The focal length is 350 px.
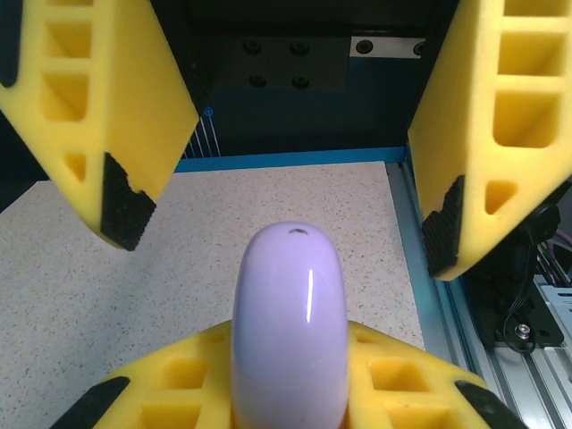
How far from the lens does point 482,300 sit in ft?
1.17

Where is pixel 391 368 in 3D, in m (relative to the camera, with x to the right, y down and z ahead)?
(0.021, 0.030, 0.067)

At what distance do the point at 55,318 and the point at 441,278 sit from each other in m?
0.49

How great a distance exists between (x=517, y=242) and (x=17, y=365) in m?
0.54

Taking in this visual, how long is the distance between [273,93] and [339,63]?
1.743 feet

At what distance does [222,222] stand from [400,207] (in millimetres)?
268

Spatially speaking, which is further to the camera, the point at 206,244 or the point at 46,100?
the point at 206,244

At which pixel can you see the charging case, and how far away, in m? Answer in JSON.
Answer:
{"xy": [288, 331], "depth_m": 0.053}

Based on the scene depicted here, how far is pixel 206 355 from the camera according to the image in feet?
0.23

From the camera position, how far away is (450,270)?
0.208 ft

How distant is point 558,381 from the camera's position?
0.30 metres

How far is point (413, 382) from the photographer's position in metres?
0.07

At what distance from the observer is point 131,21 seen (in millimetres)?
73

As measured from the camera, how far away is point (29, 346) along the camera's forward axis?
0.40 metres

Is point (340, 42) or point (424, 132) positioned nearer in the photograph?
point (424, 132)

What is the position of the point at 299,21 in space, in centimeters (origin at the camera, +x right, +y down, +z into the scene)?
(0.4, -6.1, 10.9)

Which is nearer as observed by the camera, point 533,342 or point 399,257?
point 533,342

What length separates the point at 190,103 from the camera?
0.361ft
